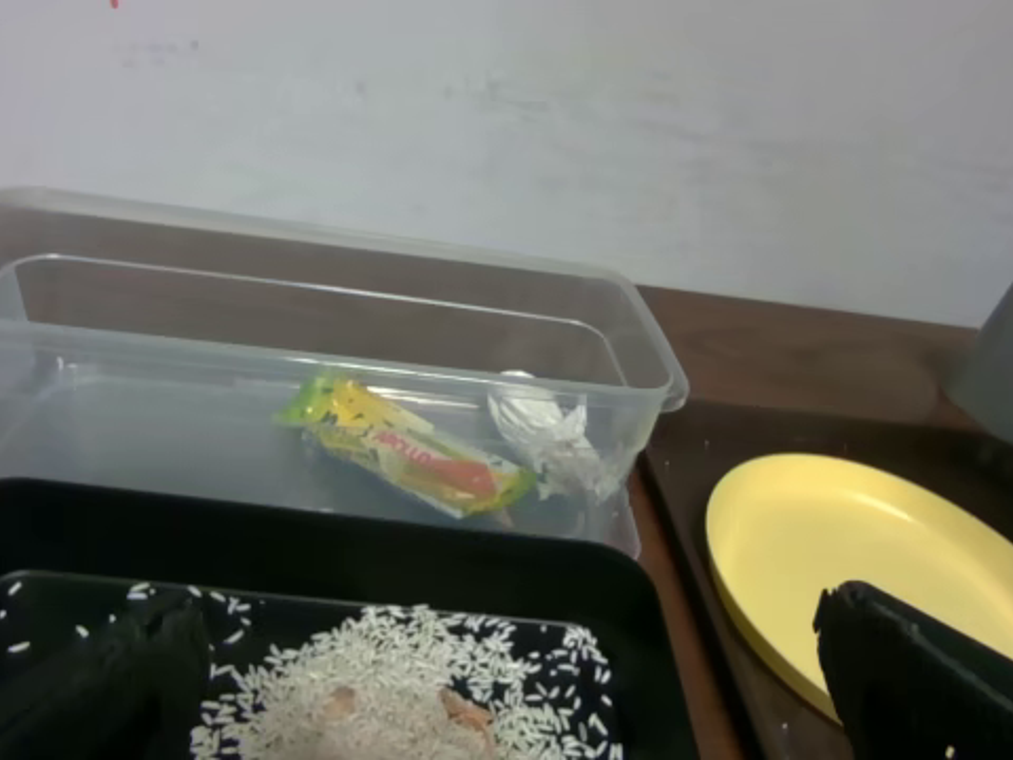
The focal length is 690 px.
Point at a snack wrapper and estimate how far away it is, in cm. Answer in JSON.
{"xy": [368, 431], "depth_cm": 27.0}
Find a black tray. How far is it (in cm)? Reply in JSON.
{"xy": [45, 535], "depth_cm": 26.1}
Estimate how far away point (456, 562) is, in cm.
28.0
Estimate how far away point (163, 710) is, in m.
0.09
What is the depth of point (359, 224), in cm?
58.2
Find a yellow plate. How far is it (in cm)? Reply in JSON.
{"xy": [824, 524], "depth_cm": 37.9}
